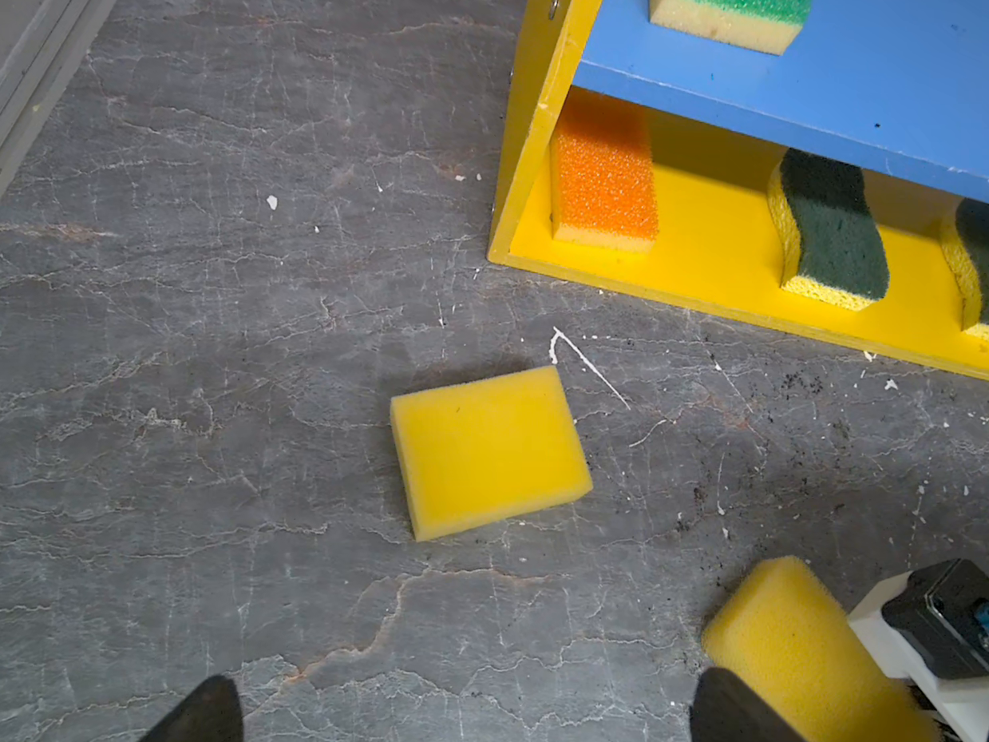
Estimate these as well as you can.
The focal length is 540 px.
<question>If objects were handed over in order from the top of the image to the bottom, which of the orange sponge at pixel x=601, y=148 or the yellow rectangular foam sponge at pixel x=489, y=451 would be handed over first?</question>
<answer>the orange sponge</answer>
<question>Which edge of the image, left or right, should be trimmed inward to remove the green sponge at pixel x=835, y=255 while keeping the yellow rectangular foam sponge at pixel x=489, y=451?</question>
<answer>right</answer>
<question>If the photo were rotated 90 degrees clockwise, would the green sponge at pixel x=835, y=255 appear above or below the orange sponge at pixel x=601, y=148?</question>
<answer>below</answer>
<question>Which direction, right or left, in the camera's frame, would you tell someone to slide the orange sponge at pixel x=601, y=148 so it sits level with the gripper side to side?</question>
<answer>left</answer>
